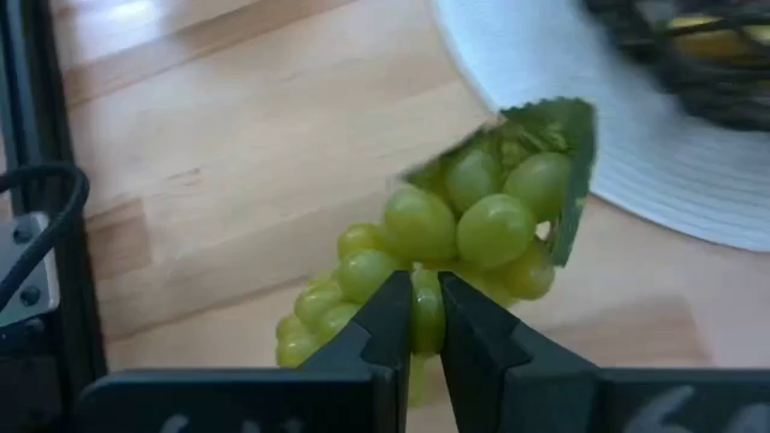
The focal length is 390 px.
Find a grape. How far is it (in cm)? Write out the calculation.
Location: (496, 227)
Edge pixels: (460, 255), (526, 209)
Size in pixels = sqrt((526 - 460)**2 + (255 - 209)**2) = 80 px
Real size ~ 2.1 cm
Depth = focal length * real size / size in pixels = 390 * 2.1 / 80 = 10.2 cm
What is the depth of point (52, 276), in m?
0.177
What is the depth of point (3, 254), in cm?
17.9
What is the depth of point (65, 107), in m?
0.220
